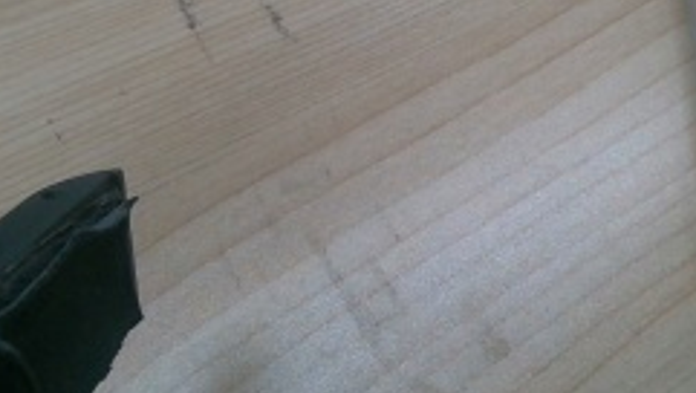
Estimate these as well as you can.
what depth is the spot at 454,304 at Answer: About 134 millimeters.
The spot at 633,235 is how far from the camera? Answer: About 139 millimeters.
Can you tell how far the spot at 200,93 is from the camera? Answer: About 161 millimeters.
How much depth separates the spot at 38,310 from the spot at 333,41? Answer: About 95 millimeters.
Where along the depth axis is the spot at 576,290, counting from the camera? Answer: About 134 millimeters.
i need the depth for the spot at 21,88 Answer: About 164 millimeters.
